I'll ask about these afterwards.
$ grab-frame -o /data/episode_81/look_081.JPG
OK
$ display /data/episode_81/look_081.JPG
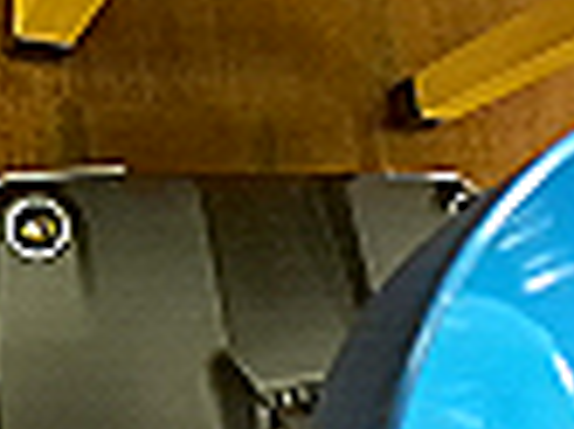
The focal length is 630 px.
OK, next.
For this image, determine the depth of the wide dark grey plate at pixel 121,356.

532 millimeters

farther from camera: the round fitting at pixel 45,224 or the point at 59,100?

the point at 59,100

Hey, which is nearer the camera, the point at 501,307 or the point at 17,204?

the point at 501,307

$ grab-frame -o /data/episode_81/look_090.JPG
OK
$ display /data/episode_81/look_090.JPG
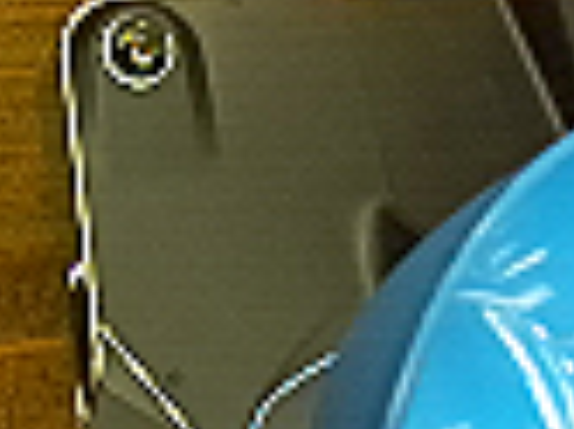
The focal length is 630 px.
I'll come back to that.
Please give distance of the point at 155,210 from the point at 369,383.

335 millimeters

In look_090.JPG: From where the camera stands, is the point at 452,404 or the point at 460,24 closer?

the point at 452,404

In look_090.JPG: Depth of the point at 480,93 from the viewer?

576 millimeters

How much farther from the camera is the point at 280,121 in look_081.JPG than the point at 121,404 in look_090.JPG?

697 millimeters

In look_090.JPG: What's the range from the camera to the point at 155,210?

436 millimeters

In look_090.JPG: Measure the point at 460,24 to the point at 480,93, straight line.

70 millimeters

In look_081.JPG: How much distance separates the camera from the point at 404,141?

1262 millimeters

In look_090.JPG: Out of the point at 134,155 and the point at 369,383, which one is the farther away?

the point at 134,155

